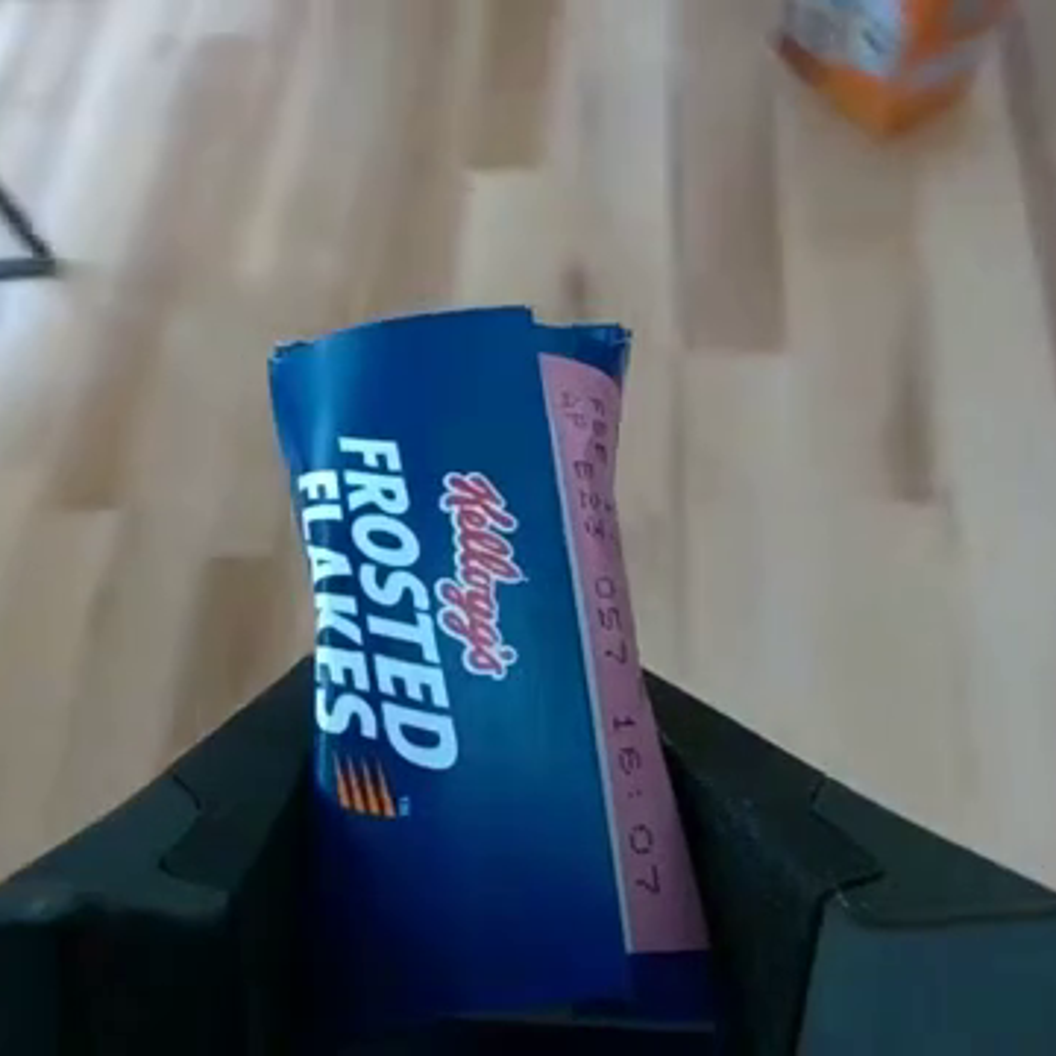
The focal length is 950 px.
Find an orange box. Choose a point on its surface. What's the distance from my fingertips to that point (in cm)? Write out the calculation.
Where the fingertips would meet: at (478, 702), depth ≈ 11.0 cm
Orange box: at (890, 54), depth ≈ 36.1 cm
Forward = object depth − fingertip depth = 36.1 − 11.0 = 25.1 cm
Right of the fingertips ≈ 18.2 cm
Down from the fingertips ≈ -20.4 cm
Straight-line distance = √(forward² + right² + down²) = √(25.1² + 18.2² + (-20.4)²) = 37.1 cm
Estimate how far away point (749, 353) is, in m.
0.36
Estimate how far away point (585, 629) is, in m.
0.08
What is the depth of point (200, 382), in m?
0.42
